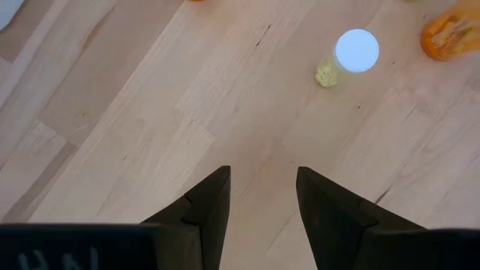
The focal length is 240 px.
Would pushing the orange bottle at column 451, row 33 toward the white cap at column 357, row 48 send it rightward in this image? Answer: No
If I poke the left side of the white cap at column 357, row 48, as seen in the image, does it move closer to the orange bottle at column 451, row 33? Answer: Yes
